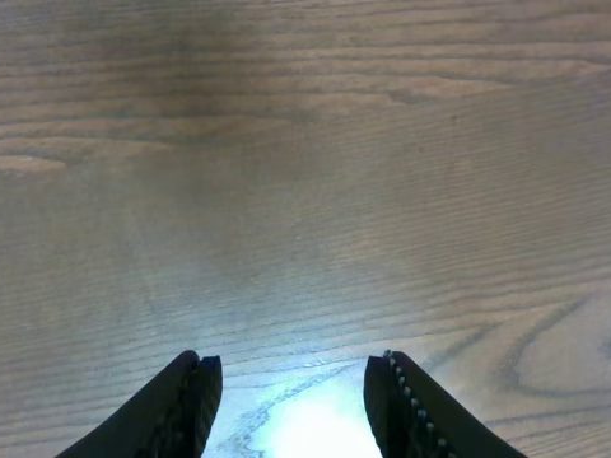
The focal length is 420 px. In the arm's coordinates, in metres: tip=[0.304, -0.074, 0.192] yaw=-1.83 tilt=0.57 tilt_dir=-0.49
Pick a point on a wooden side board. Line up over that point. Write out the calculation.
Wooden side board: pixel (465, 233)
Where the gripper would land: (251, 303)
Gap right in the image: about 0.164 m
Gap up in the image: about 0.053 m
Image right, in the arm's axes = (cos(yaw), sin(yaw)) = (cos(-1.83), sin(-1.83)) = (-0.256, -0.967)
Image up, in the arm's axes = (-sin(yaw), cos(yaw)) = (0.967, -0.256)
Move = gap right * image right + gap up * image up = 0.164 * (-0.256, -0.967) + 0.053 * (0.967, -0.256) = (0.009, -0.172) m
Goal = tip + move = (0.304, -0.074) + (0.009, -0.172) = (0.313, -0.246) m
Distance to move = sqrt(0.009^2 + (-0.172)^2) = 0.172 m
Already lined up (within 0.02 m)? 0.172 >= 0.02, so no
